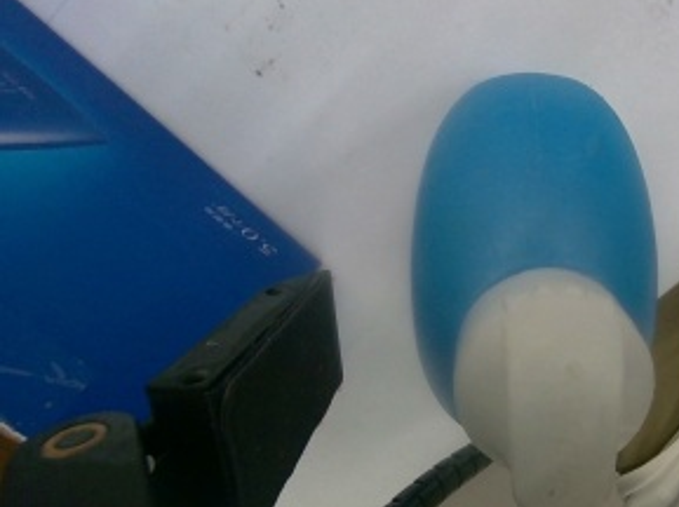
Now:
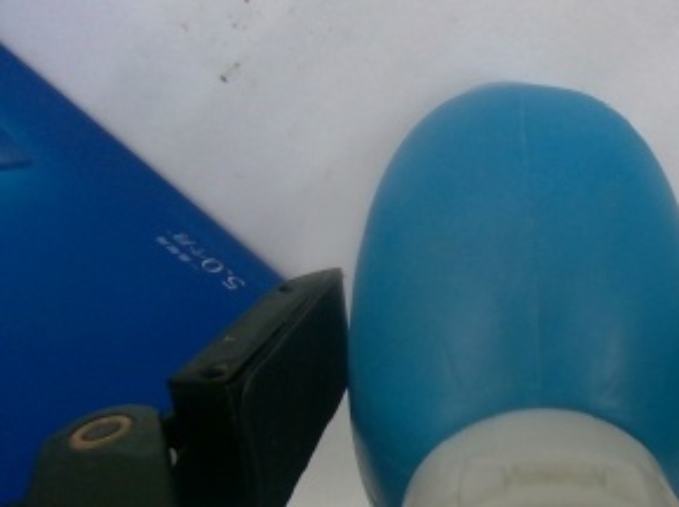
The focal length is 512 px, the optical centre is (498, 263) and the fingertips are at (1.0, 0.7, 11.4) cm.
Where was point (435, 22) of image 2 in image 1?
[445, 27]
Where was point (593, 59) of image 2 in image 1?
[579, 61]
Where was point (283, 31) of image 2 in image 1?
[312, 33]
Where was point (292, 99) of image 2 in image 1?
[319, 92]
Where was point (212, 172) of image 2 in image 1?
[246, 155]
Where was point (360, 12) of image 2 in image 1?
[380, 18]
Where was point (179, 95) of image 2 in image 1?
[220, 86]
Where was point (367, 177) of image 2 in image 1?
[384, 161]
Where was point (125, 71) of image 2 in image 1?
[173, 66]
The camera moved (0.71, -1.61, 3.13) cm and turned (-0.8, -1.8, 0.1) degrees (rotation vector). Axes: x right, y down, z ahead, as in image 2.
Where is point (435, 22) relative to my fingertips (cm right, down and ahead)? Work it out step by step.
In image 1: (445, 27)
Lens distortion: small
Corrected for the turn = (445, 27) rotated by (0.8, 1.8, -0.1) degrees = (460, 19)
Shift in x = 460 - 435 = 25 px
Pixels from centre = 460 - 498 = -38 px
Depth = (focal length * move right - pixels from centre * move ahead) / shift = (512 * 0.71 - (-38) * 3.13) / 25 = (363.52 - (-118.94)) / 25 = 482.46 / 25 = 19.3 cm
Right of the camera = (x - centre x) * depth / focal length = (435 - 498) * 19.3 / 512 = -2.4 cm
Down from the camera = (y - centre y) * depth / focal length = (22 - 263) * 19.3 / 512 = -9.1 cm
Offset = (right, down, depth) - fingertips = (-2.4, -9.1, 19.3) - (1.0, 0.7, 11.4) = (-3.4, -9.8, 7.9) cm
Between the fingers? no
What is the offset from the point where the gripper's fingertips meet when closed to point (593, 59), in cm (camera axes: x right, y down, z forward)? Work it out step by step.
In image 1: (579, 61)
Lens distortion: small
Corrected for the turn = (579, 61) rotated by (0.8, 1.8, -0.1) degrees = (596, 51)
Shift in y = 51 - 59 = -8 px, too small to triangulate
Depth by eye ≈ 19.6 cm
Right of the camera = (x - centre x) * depth / focal length = (593 - 498) * 19.6 / 512 = 3.6 cm
Down from the camera = (y - centre y) * depth / focal length = (59 - 263) * 19.6 / 512 = -7.8 cm
Offset = (right, down, depth) - fingertips = (3.6, -7.8, 19.6) - (1.0, 0.7, 11.4) = (2.6, -8.5, 8.2) cm
Between the fingers? no
